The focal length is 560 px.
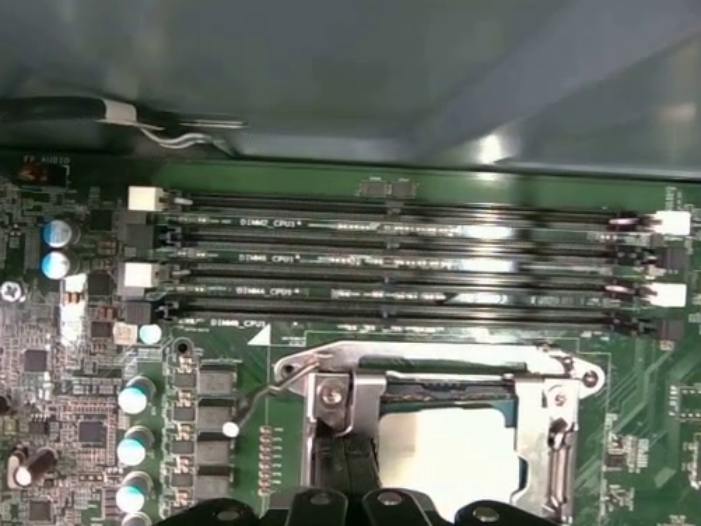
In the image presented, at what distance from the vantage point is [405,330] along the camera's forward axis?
0.560 ft

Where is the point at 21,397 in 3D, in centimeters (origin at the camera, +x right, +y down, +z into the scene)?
(-9.7, 4.0, 15.8)

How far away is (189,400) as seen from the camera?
0.538 feet

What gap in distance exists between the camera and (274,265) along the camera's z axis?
0.164 metres

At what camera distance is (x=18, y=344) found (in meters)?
0.157

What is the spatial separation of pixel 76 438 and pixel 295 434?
65 millimetres

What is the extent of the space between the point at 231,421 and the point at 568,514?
107 mm

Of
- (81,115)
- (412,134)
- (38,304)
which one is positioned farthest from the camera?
(38,304)

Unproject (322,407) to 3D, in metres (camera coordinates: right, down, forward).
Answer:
(-0.008, 0.042, 0.165)

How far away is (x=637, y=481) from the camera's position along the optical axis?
0.186 metres

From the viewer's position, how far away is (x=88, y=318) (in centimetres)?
15.9

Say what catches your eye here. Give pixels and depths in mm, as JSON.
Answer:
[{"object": "cpu", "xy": [459, 462], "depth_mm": 169}]

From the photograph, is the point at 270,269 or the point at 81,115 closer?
the point at 81,115

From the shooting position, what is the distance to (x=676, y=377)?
0.607 feet

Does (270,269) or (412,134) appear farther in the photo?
(270,269)

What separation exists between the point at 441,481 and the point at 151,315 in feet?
0.325

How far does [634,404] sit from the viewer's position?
0.603ft

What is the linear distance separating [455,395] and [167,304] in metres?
0.088
